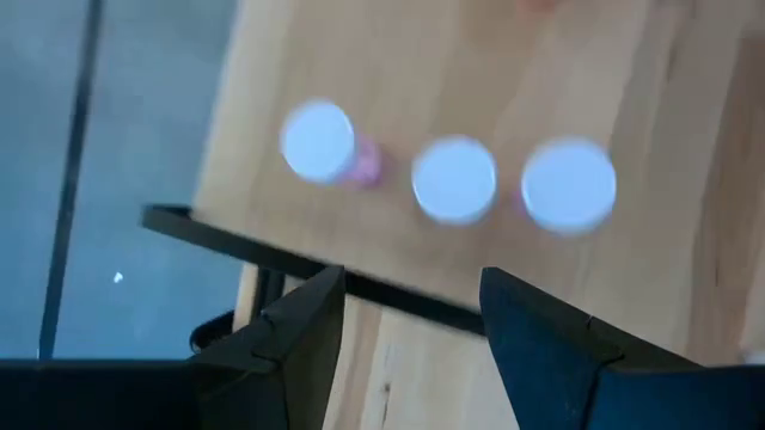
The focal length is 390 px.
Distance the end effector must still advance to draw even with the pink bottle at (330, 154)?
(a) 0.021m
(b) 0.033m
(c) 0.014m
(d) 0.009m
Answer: (b) 0.033m
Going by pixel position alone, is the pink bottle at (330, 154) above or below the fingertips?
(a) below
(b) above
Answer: (b) above
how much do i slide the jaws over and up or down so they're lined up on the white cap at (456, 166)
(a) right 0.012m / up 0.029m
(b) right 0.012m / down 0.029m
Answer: (a) right 0.012m / up 0.029m
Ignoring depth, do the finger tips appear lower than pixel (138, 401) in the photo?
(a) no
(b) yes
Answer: (a) no
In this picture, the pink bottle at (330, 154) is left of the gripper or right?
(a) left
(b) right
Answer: (a) left
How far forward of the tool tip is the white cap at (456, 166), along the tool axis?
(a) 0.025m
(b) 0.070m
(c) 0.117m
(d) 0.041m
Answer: (a) 0.025m
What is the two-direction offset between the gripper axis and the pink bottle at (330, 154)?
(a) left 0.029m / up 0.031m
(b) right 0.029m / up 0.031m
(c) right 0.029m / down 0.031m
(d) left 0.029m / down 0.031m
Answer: (a) left 0.029m / up 0.031m
